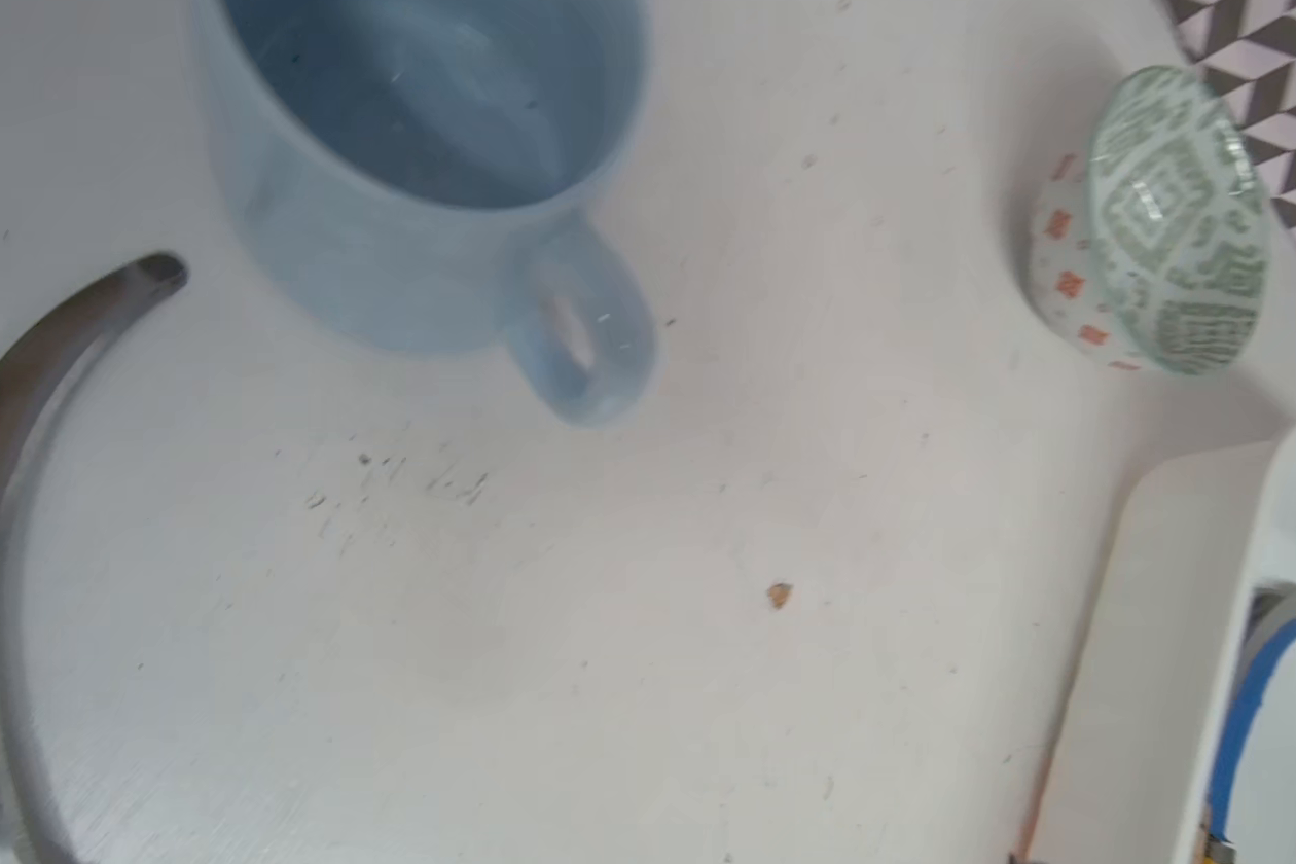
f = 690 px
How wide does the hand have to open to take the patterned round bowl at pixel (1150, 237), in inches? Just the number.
3.9
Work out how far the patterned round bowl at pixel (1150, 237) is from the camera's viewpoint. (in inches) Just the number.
12.6
